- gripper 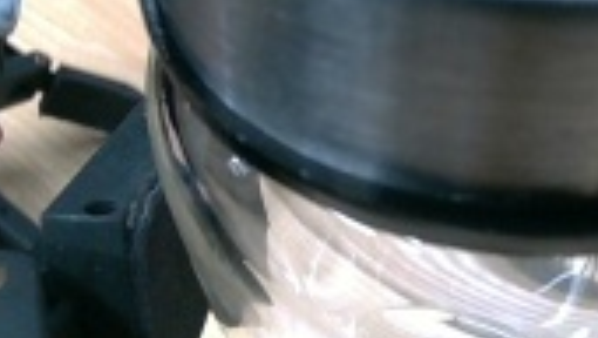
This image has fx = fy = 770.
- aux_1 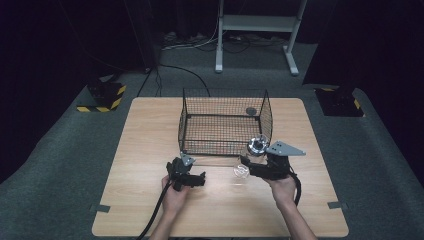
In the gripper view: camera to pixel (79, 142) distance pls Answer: 0.360 m.
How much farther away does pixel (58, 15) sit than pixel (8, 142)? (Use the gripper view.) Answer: 0.069 m.
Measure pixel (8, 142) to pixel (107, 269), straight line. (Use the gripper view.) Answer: 0.316 m.
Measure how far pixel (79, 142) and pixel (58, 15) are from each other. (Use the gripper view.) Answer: 0.111 m.
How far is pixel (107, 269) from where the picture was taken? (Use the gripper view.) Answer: 0.074 m.
